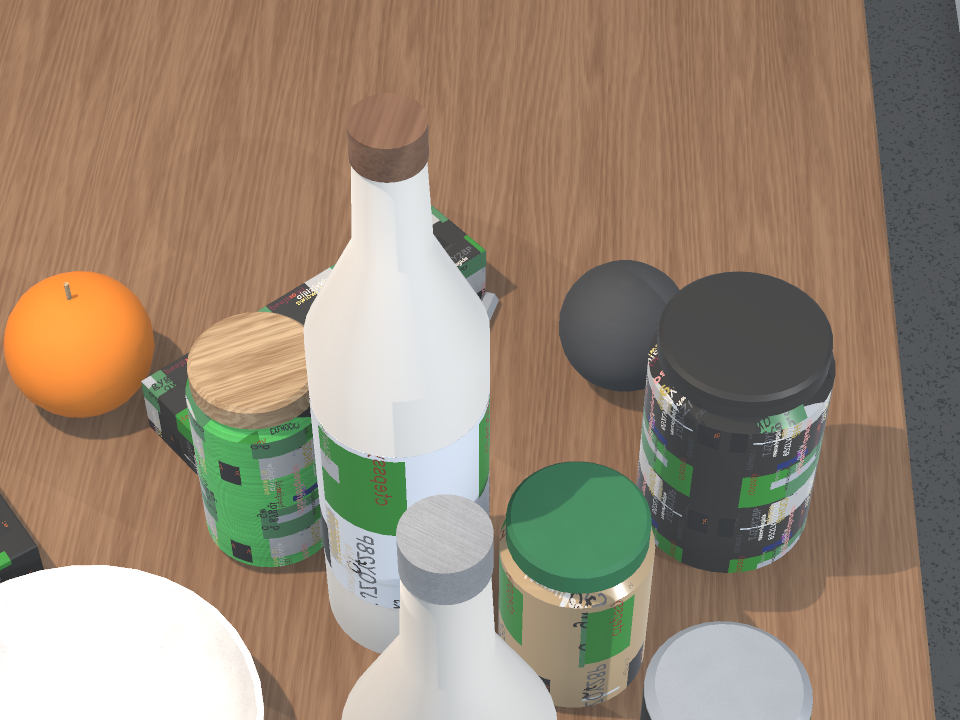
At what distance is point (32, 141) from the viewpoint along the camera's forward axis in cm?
118.9

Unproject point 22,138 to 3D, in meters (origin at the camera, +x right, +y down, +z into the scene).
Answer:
(-0.262, -0.127, 1.190)

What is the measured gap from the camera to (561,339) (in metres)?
1.047

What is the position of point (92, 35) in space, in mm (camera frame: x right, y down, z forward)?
(-233, -195, 1249)

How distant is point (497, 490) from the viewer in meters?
1.025

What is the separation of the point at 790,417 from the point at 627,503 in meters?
0.084

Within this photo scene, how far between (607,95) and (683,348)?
1.107 ft

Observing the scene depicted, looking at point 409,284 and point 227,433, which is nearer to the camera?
point 409,284

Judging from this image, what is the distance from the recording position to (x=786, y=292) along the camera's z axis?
934 millimetres

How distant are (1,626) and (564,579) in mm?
265

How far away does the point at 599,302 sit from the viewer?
1.023 m

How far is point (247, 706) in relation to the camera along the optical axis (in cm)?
90.7

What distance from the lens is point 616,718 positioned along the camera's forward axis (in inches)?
37.04

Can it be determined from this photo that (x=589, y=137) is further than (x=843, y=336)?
Yes

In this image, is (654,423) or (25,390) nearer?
(654,423)

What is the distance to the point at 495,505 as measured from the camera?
3.344ft

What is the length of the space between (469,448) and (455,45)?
43.9cm
